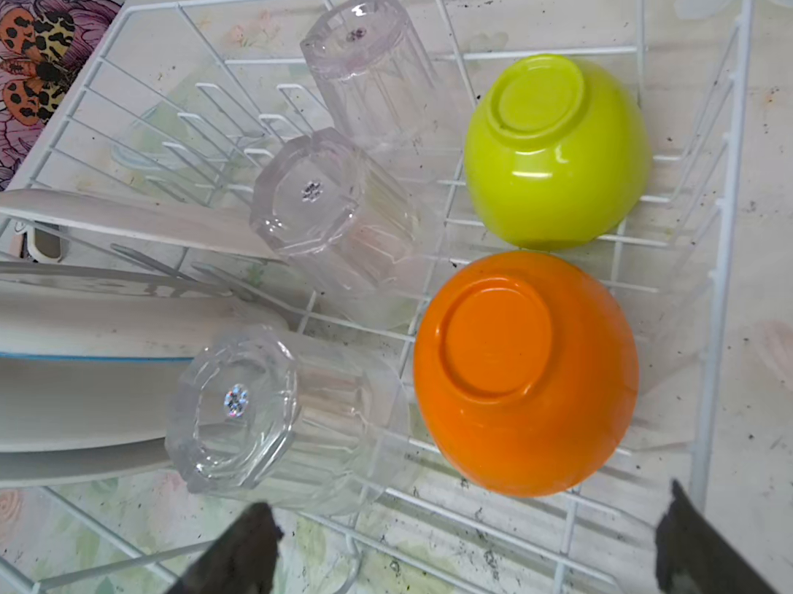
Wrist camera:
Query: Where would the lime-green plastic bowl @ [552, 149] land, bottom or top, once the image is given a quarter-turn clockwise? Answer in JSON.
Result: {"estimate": "bottom"}
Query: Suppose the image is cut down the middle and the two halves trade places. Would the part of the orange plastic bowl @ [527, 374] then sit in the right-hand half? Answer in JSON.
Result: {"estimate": "no"}
